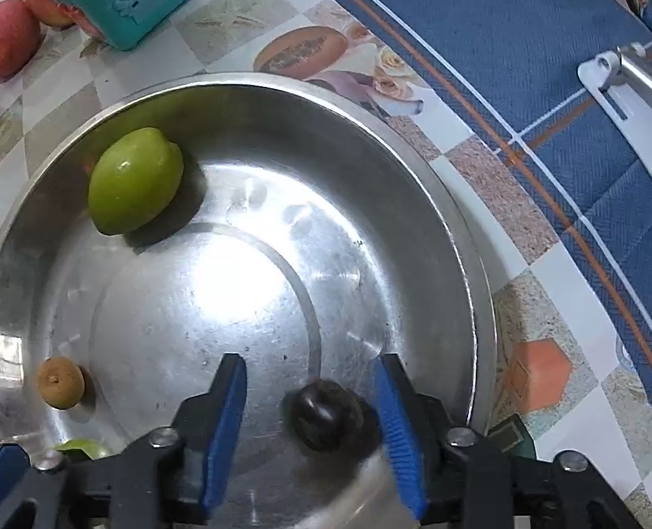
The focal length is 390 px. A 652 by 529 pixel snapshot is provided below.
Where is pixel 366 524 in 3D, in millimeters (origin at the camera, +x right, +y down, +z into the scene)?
(16, 95, 120)

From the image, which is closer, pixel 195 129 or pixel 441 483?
pixel 441 483

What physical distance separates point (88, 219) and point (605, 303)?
24.9 centimetres

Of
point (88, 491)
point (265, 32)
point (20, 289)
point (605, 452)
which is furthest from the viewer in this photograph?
point (265, 32)

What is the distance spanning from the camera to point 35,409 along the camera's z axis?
0.481 feet

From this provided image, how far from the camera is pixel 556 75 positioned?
168mm

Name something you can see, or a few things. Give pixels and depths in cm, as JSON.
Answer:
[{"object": "small brown fruit", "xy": [60, 382], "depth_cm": 14.0}, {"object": "green fruit", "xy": [135, 189], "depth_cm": 14.8}, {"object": "dark plum", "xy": [324, 422], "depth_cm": 12.3}, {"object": "steel bowl", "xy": [462, 235], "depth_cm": 12.1}]

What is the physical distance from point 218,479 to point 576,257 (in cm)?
15.8

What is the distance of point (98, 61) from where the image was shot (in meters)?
0.211

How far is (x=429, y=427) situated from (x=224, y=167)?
0.141m

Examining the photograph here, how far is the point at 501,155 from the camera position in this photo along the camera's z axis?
0.524 feet

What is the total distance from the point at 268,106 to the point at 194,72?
0.080 m

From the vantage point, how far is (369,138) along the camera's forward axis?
135mm

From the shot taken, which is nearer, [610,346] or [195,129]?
[610,346]

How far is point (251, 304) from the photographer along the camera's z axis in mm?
158

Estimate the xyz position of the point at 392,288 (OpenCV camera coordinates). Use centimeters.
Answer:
(2.5, 0.9, 14.7)

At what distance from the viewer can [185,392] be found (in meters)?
0.152

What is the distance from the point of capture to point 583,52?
17.0 centimetres
